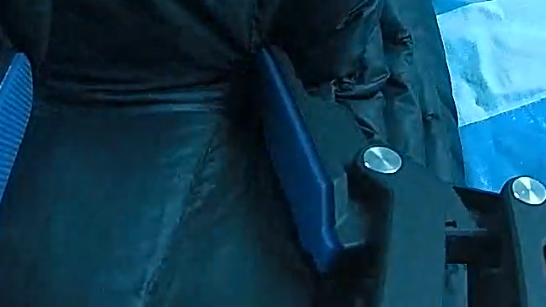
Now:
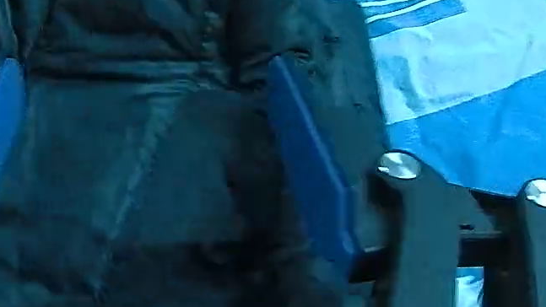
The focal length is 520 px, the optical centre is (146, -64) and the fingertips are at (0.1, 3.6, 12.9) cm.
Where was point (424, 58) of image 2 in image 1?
[496, 42]
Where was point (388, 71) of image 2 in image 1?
[456, 58]
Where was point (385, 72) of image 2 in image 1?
[453, 60]
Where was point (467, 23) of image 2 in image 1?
out of view
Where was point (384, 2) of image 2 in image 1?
out of view
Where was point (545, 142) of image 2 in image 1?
out of view
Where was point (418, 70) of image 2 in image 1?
[489, 57]
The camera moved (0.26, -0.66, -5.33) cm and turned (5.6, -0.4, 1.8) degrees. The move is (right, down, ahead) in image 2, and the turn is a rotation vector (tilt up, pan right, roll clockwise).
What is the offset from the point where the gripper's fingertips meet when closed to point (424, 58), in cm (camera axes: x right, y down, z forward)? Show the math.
In image 1: (496, 42)
Lens distortion: too large to triangulate
Estimated depth ≈ 18.7 cm
Right of the camera ≈ 11.4 cm
Down from the camera ≈ 5.0 cm
From the fingertips = (right, down, depth) - fingertips = (11.4, 5.0, 18.7) - (0.1, 3.6, 12.9) = (11.3, 1.4, 5.8) cm
Would the fingertips close on that exact spot? no
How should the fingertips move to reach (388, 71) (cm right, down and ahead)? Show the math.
In image 1: (456, 58)
Lens distortion: too large to triangulate
Estimated depth ≈ 18.7 cm
Right of the camera ≈ 9.7 cm
Down from the camera ≈ 5.4 cm
From the fingertips = (right, down, depth) - fingertips = (9.7, 5.4, 18.7) - (0.1, 3.6, 12.9) = (9.6, 1.8, 5.8) cm
Would the fingertips close on that exact spot? no
